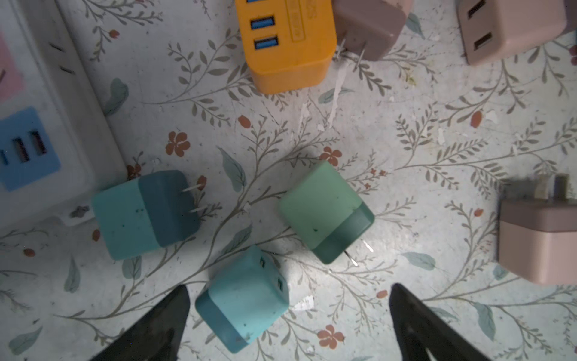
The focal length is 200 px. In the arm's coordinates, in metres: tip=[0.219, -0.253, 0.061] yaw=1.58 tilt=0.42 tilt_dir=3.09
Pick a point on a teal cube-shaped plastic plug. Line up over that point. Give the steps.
Teal cube-shaped plastic plug: pixel (242, 300)
Going straight down, the gripper lands at: (286, 251)
Offset right in the image: about -0.026 m
Offset up in the image: about -0.015 m
Image right, in the arm's axes = (cos(yaw), sin(yaw)) = (cos(1.58), sin(1.58)) = (-0.009, 1.000)
Image up, in the arm's axes = (-sin(yaw), cos(yaw)) = (-1.000, -0.009)
Move = offset right * image right + offset up * image up = -0.026 * (-0.009, 1.000) + (-0.015) * (-1.000, -0.009) = (0.015, -0.026) m
Target = tip + move = (0.219, -0.253) + (0.015, -0.026) = (0.234, -0.279) m
Distance to move = sqrt(0.015^2 + (-0.026)^2) = 0.030 m
Lined up before the move (within 0.02 m)? 0.030 >= 0.02, so no
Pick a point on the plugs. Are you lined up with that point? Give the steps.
Plugs: pixel (325, 209)
Going straight down, the gripper lands at: (286, 251)
Offset right in the image: about 0.021 m
Offset up in the image: about 0.034 m
Image right, in the arm's axes = (cos(yaw), sin(yaw)) = (cos(1.58), sin(1.58)) = (-0.009, 1.000)
Image up, in the arm's axes = (-sin(yaw), cos(yaw)) = (-1.000, -0.009)
Move = offset right * image right + offset up * image up = 0.021 * (-0.009, 1.000) + 0.034 * (-1.000, -0.009) = (-0.034, 0.021) m
Target = tip + move = (0.219, -0.253) + (-0.034, 0.021) = (0.185, -0.232) m
Distance to move = sqrt((-0.034)^2 + 0.021^2) = 0.040 m
Lined up (within 0.02 m)? 0.040 >= 0.02, so no
